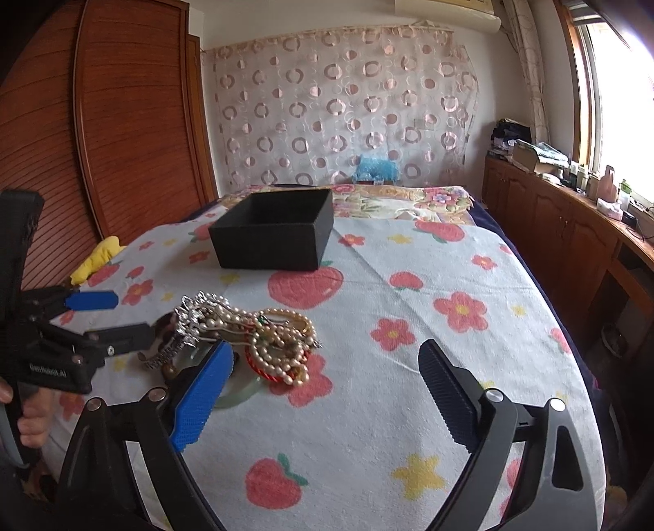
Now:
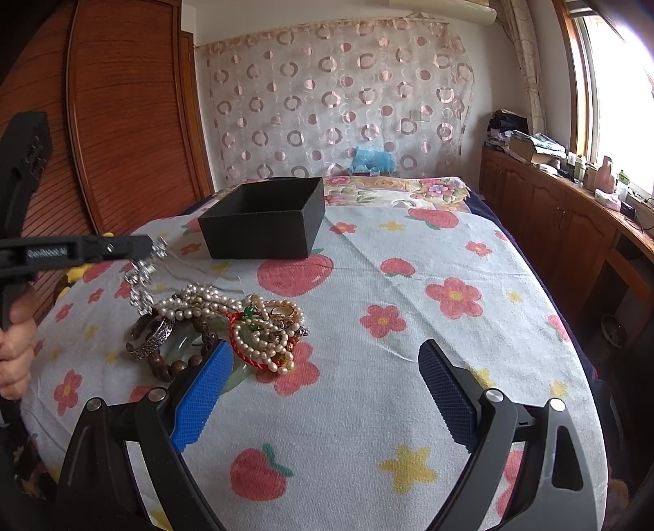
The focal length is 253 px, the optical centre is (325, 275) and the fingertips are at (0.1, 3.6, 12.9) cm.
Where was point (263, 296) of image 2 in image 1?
[275, 308]
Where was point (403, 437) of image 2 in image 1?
[413, 447]
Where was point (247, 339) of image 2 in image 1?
[261, 352]
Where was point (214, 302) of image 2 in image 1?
[226, 313]
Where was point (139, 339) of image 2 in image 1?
[151, 349]
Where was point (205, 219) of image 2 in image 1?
[215, 229]
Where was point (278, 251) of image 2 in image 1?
[288, 263]
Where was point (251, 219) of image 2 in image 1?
[262, 231]
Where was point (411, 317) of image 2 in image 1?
[420, 331]
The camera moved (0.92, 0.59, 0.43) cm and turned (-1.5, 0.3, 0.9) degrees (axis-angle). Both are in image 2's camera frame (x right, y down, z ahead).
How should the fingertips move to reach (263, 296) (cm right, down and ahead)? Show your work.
Match in image 1: (275, 308)
Lens distortion: small
Without the rotation = (275, 308) rotated by (1.5, -0.3, -0.9) degrees = (274, 302)
Shift in x = 274 - 263 = 11 px
Pixels from centre = 274 - 325 = -51 px
Depth = (focal length × move right - pixels from centre × move ahead) / shift = (253 × 0.92 - (-51) × 0.43) / 11 = (232.76 - (-21.93)) / 11 = 254.69 / 11 = 23.2 cm
Right of the camera = (x - centre x) × depth / focal length = (263 - 325) × 23.2 / 253 = -5.7 cm
Down from the camera = (y - centre y) × depth / focal length = (296 - 275) × 23.2 / 253 = 1.9 cm
Offset = (right, down, depth) - fingertips = (-5.7, 1.9, 23.2) - (0.1, 3.6, 12.9) = (-5.8, -1.7, 10.3) cm
Between the fingers? no
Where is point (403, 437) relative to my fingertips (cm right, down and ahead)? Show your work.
Match in image 1: (413, 447)
Lens distortion: too large to triangulate
Estimated depth ≈ 11.8 cm
Right of the camera ≈ 4.5 cm
Down from the camera ≈ 9.3 cm
Offset = (right, down, depth) - fingertips = (4.5, 9.3, 11.8) - (0.1, 3.6, 12.9) = (4.4, 5.7, -1.1) cm
Between the fingers? no
